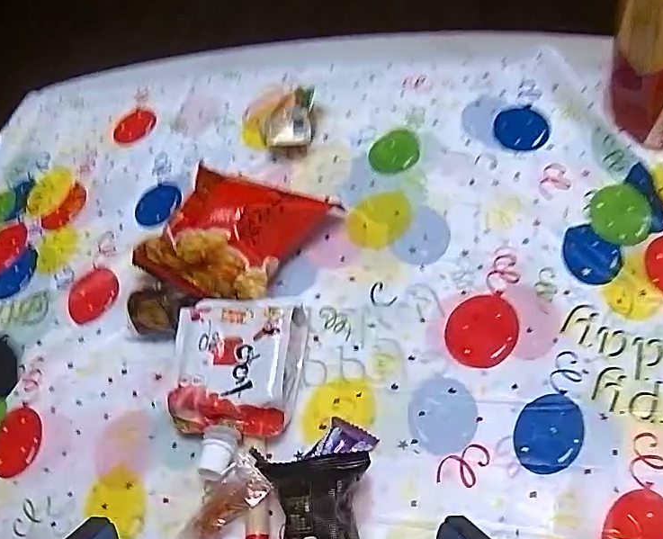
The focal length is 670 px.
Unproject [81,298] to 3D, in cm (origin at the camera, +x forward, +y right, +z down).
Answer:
(45.4, -17.6, 1.7)

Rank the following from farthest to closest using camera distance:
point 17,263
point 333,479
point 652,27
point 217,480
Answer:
point 17,263 > point 652,27 > point 217,480 > point 333,479

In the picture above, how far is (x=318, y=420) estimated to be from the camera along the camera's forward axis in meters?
0.366

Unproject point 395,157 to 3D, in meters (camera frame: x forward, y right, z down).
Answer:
(0.482, 0.046, -0.082)

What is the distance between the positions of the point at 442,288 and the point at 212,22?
74.42 inches

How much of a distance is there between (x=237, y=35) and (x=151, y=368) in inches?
69.17

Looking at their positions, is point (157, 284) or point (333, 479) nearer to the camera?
point (333, 479)

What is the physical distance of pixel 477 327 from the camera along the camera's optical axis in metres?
0.384

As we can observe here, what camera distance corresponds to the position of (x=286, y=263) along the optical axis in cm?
43.9

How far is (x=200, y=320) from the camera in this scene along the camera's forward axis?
0.381 m

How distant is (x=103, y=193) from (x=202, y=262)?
16.8cm

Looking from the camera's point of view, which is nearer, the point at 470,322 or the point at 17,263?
the point at 470,322

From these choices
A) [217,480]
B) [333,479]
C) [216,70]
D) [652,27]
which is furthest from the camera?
[216,70]

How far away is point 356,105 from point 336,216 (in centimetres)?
11.5

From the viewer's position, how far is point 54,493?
0.364 metres

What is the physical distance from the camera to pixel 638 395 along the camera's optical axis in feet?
1.110

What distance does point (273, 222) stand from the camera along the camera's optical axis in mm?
413

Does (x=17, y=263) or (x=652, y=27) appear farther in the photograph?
(x=17, y=263)

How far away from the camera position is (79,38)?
2.215m

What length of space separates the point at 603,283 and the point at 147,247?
0.286m

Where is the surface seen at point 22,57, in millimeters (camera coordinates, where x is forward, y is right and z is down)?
(2243, -1120, -828)

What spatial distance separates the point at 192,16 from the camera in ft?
6.908

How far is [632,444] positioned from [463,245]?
164mm
